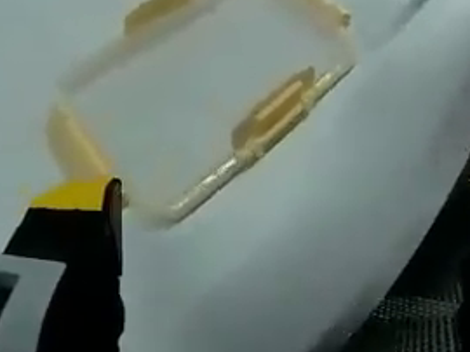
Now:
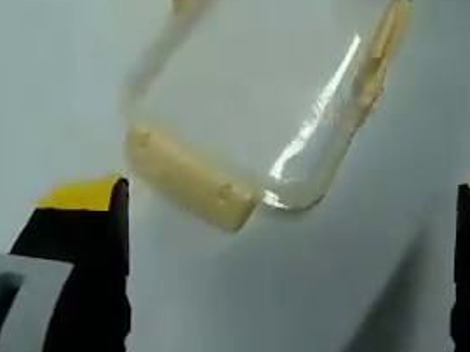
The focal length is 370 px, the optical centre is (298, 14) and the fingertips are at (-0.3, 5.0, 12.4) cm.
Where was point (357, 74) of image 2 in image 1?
[236, 128]
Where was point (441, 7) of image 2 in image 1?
[358, 100]
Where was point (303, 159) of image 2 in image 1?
[177, 183]
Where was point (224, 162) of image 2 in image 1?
[117, 164]
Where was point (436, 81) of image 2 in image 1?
[324, 158]
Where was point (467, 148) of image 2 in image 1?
[331, 225]
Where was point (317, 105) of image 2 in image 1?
[202, 144]
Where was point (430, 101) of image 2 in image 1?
[310, 174]
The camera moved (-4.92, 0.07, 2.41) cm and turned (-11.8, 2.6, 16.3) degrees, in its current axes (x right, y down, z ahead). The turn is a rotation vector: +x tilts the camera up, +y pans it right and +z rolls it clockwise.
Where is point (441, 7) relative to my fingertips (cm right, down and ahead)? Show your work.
Same point in image 1: (358, 100)
Lens distortion: small
Without the rotation = (358, 100) rotated by (11.8, -2.6, -16.3) degrees = (350, 6)
Disparity in x = 350 − 441 = -91 px
Pixels from centre = 350 − 298 = 52 px
Depth = (focal length × move right − pixels from centre × move ahead) / disparity = (370 × (-4.92) − 52 × 2.41) / (-91) = (-1820.4 − 125.32) / (-91) = -1945.72 / (-91) = 21.4 cm
Right of the camera ≈ 8.7 cm
Down from the camera ≈ -0.4 cm
Offset = (right, down, depth) − fingertips = (8.7, -0.4, 21.4) − (-0.3, 5.0, 12.4) = (9.0, -5.4, 9.0) cm
Would closing now pinch that exact spot? no
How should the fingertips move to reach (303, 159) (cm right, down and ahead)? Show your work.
Same point in image 1: (177, 183)
Lens distortion: too large to triangulate
Estimated depth ≈ 15.7 cm
Right of the camera ≈ 0.3 cm
Down from the camera ≈ 6.5 cm
Offset = (right, down, depth) − fingertips = (0.3, 6.5, 15.7) − (-0.3, 5.0, 12.4) = (0.6, 1.5, 3.3) cm
Would closing now pinch that exact spot? no
